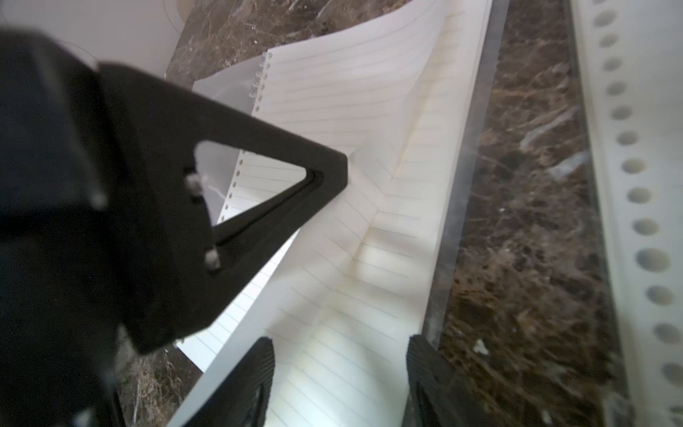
Expressed in the hand's own frame, the displacement to the notebook at pixel x=368, y=88 is 2 centimeters right, 9 centimeters up and 11 centimeters forward.
